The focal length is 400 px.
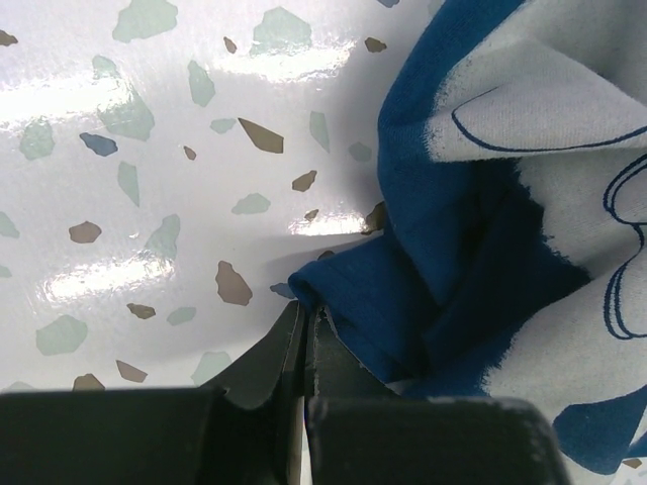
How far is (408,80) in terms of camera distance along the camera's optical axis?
109mm

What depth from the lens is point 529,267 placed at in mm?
126

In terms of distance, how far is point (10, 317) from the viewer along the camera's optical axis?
0.141 metres

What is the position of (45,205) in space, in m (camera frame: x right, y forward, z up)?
(-0.096, 0.131, 0.014)

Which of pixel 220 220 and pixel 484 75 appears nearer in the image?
pixel 484 75

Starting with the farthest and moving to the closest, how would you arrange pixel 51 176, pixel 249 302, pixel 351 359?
pixel 249 302, pixel 51 176, pixel 351 359

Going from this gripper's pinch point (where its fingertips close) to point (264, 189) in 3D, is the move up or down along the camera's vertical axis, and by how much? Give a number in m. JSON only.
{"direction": "up", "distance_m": 0.045}

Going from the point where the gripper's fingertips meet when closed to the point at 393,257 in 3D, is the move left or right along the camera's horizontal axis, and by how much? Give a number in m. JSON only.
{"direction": "right", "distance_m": 0.033}

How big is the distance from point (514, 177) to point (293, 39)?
0.087 metres

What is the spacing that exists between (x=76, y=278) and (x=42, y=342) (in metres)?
0.029

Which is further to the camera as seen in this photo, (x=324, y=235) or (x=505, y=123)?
(x=324, y=235)

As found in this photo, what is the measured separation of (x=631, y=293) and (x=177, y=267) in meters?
0.142

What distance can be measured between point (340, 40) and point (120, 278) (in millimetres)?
117

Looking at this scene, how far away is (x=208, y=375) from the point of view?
167mm

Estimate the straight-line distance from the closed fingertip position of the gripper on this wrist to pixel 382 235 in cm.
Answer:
4.3

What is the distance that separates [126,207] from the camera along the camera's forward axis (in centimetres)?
13.8

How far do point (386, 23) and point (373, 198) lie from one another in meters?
0.063

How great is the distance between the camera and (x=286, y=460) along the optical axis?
6.8cm

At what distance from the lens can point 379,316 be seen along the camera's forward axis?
0.151 m

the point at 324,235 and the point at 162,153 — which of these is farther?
the point at 324,235

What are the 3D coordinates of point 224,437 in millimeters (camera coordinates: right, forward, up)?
(-11, 41, -20)

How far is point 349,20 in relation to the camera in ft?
0.442

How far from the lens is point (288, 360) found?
0.090 meters

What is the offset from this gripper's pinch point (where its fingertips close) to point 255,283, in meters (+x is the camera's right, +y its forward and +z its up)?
(-0.022, 0.010, 0.009)

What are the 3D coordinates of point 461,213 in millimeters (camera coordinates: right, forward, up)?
(48, 143, 12)

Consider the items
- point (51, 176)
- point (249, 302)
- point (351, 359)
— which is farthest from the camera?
point (249, 302)

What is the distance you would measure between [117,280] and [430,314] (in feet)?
0.391
